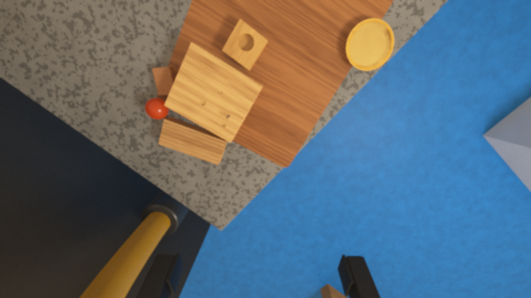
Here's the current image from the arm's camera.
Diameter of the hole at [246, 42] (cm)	3
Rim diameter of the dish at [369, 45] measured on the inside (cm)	8
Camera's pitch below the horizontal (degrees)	72
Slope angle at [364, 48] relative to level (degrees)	0
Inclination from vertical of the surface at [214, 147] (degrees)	90
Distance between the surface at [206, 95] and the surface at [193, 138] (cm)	10
